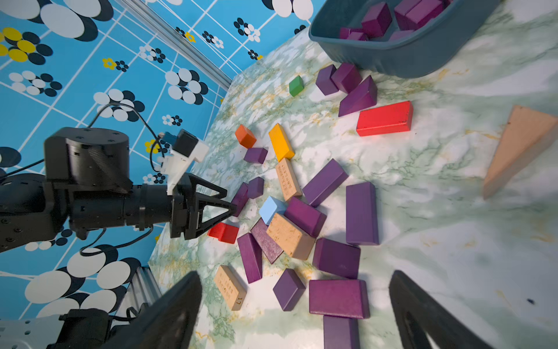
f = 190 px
(1) Would a small rightward shift of the gripper, as seen by the wrist camera, take it away from or toward the tan wedge?
Solution: Toward.
(2) If the two were slid sideways, each keeping its distance from the camera, until they overlapped in the picture, which of the red bar or the tan wedge would be partly hidden?
Solution: The red bar.
(3) Answer true or false: the red bar is to the right of the tan wedge.
Solution: False.
(4) A gripper starting at the camera moves straight at a fixed speed. Which of the tan wedge or the red bar takes more time to reach?
Solution: The red bar.
(5) Which direction, left or right, in the camera's frame, would you tell someone to slide the gripper so it sits level with the red bar side to side?
Solution: Right.
